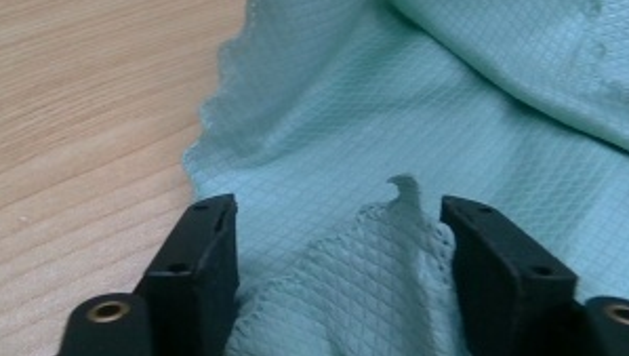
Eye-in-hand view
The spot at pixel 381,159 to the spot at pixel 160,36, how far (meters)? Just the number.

0.092

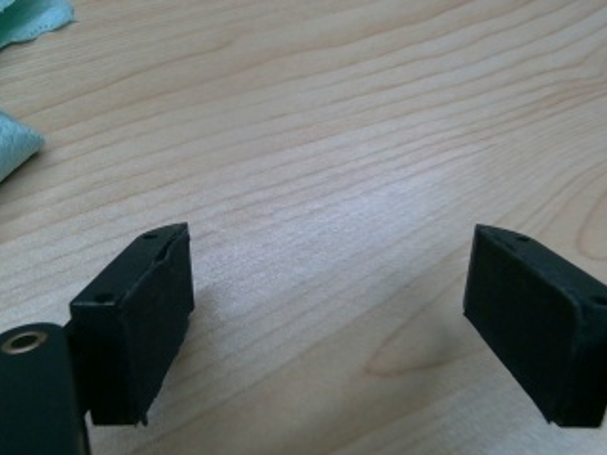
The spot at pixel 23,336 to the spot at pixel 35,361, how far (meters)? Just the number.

0.007

